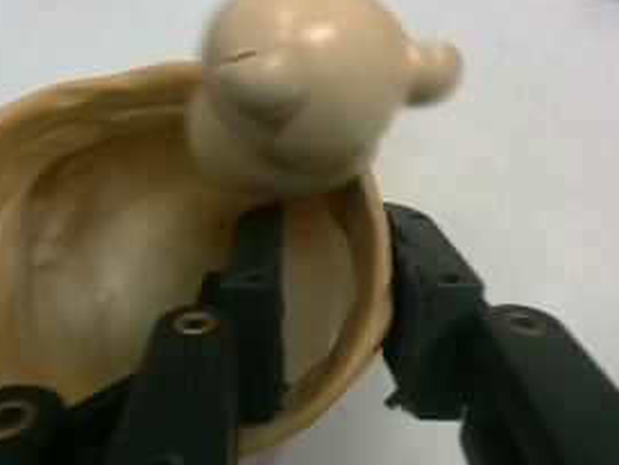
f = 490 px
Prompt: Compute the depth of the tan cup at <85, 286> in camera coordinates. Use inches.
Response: approx. 3.8 inches

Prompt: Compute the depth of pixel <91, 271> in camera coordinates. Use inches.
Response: approx. 3.9 inches

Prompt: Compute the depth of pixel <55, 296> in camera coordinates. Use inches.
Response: approx. 3.7 inches

